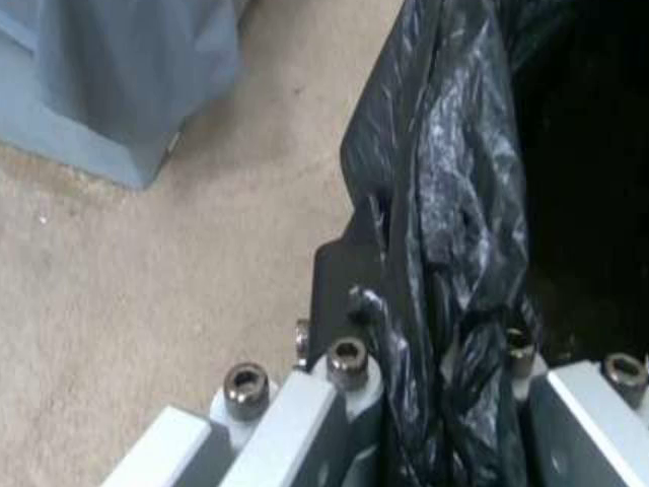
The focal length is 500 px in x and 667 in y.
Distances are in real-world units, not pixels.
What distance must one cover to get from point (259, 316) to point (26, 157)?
320mm

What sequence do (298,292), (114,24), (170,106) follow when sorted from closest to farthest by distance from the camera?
(114,24)
(170,106)
(298,292)

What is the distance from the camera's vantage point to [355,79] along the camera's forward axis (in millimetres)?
609

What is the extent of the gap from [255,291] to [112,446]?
0.529 feet

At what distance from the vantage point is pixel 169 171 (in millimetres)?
558

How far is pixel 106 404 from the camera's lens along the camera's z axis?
44.3 centimetres

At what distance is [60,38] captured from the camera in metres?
0.347

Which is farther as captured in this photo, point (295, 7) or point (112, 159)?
point (295, 7)

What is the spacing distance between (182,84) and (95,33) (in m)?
0.073

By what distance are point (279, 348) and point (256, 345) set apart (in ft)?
0.072

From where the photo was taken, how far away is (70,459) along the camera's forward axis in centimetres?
42.4

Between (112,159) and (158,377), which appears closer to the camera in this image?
(158,377)

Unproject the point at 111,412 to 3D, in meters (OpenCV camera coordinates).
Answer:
(-0.189, 0.112, 0.440)

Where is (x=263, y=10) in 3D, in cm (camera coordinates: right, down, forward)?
(-8.3, -23.8, 67.6)

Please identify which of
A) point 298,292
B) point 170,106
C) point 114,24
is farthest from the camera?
point 298,292

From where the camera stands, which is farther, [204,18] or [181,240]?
[181,240]

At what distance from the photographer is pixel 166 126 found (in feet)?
1.467

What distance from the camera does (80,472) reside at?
1.372ft

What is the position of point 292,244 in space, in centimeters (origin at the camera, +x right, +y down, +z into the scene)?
(-3.2, 0.1, 51.0)

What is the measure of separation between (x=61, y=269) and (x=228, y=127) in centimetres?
21.3

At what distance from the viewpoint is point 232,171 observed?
0.556 metres

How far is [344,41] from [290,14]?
8.5cm

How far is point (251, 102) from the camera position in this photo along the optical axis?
599mm
